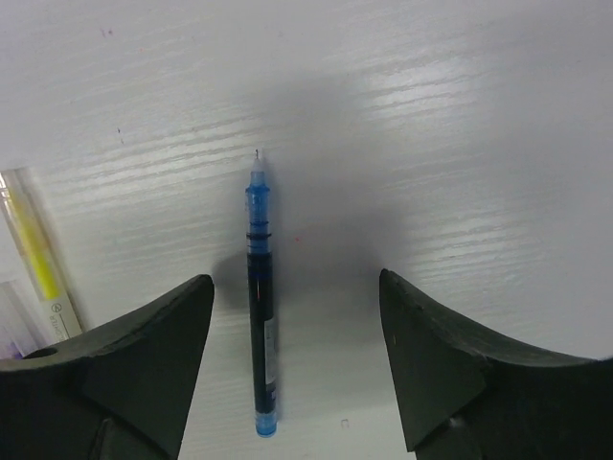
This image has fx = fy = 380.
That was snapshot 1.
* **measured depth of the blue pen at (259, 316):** 153 mm.
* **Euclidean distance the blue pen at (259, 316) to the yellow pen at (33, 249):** 96 mm.
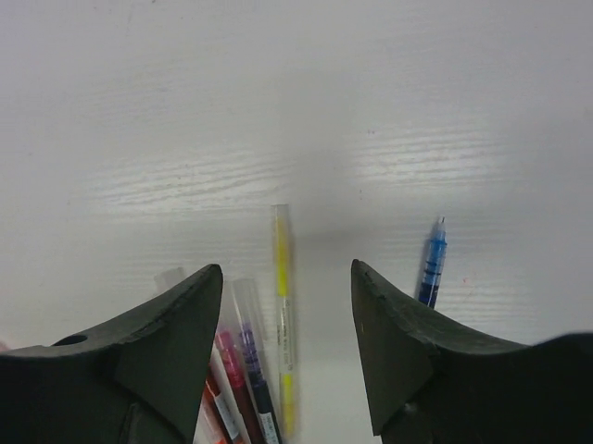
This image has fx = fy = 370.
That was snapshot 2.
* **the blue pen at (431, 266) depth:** 207 mm.
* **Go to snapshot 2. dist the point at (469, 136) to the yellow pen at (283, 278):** 133 mm.
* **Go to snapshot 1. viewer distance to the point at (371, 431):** 173 mm.
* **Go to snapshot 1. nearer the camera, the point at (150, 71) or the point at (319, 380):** The point at (150, 71).
